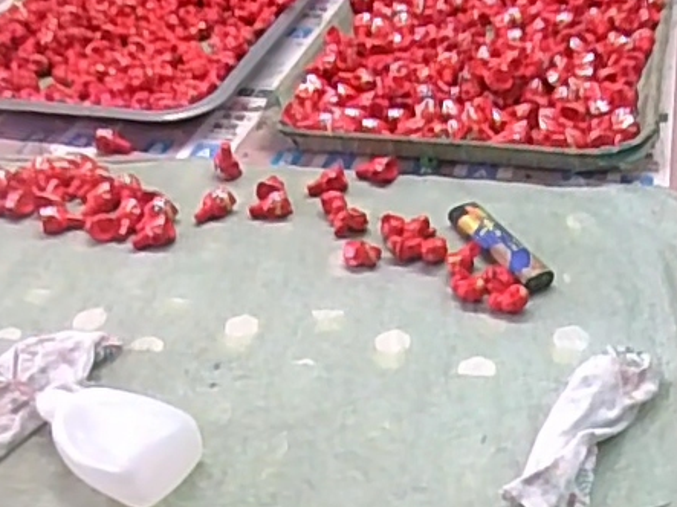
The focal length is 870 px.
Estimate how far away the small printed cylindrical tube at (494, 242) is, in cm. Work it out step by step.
Edge pixels: (454, 206), (548, 288)
True span ≈ 6.9 cm
Span in pixels = √((548 − 454)² + (288 − 206)²) = 125 px
Distance = focal length × true span ÷ span in pixels = 870 × 6.9 ÷ 125 = 48.0 cm
